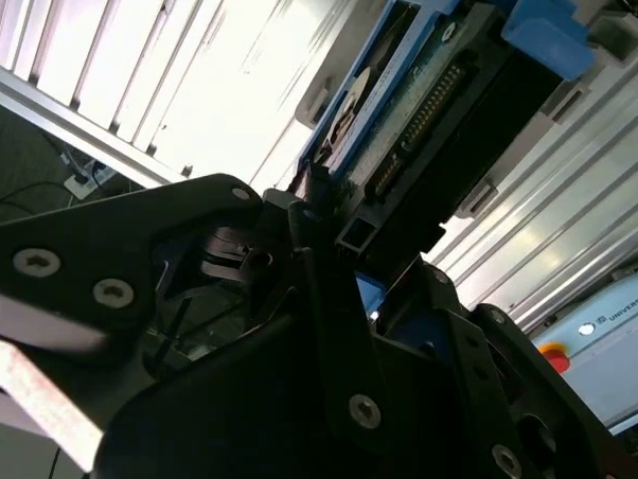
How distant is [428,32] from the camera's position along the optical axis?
0.12m

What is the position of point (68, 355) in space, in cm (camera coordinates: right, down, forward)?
(-3.9, 1.8, 6.5)

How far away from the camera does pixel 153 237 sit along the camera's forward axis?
8.4 centimetres

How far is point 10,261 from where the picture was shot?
65 mm

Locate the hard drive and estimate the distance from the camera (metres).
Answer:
(432, 108), 0.101 metres

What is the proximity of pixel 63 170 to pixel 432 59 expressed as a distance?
1.54 metres

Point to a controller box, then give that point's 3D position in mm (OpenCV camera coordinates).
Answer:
[623, 332], at (345, 105, 468)

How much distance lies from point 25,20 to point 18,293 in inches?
16.70

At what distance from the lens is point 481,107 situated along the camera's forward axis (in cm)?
9.5

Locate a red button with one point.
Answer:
(551,354)

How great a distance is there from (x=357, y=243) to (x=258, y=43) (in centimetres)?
31.1

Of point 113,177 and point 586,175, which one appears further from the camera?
point 113,177

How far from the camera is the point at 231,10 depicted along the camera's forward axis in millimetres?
353

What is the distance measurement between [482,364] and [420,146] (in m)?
0.05

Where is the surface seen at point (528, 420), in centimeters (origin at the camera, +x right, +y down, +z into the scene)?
(4.9, 4.2, 9.7)

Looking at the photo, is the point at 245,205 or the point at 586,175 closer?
the point at 245,205

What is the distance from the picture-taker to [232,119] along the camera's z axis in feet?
1.32

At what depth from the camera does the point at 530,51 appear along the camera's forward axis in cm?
8.8

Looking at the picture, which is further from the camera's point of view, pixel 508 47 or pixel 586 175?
pixel 586 175

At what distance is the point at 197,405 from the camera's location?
6.2 cm
